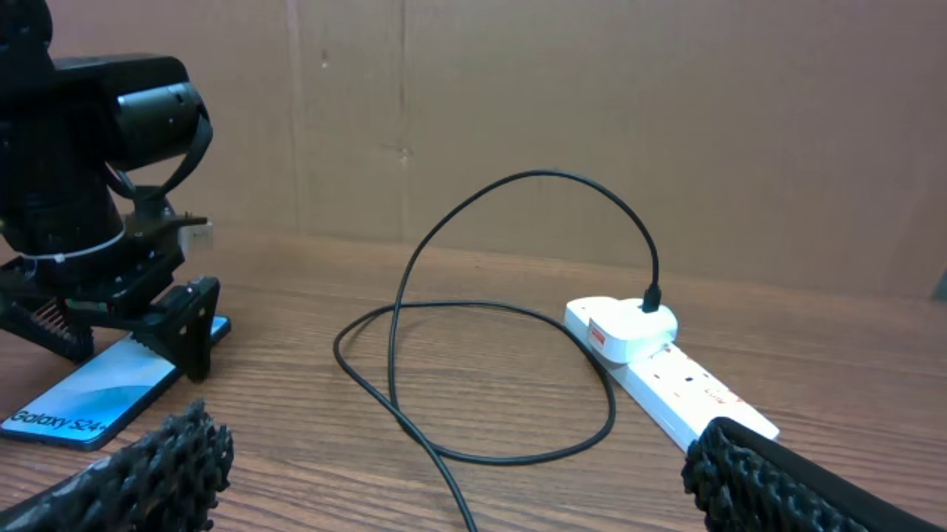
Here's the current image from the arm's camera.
Does the white adapter at (629,334) appear on the left or right relative to the tool tip?
Right
To center the gripper on the phone, go left or right?
Left
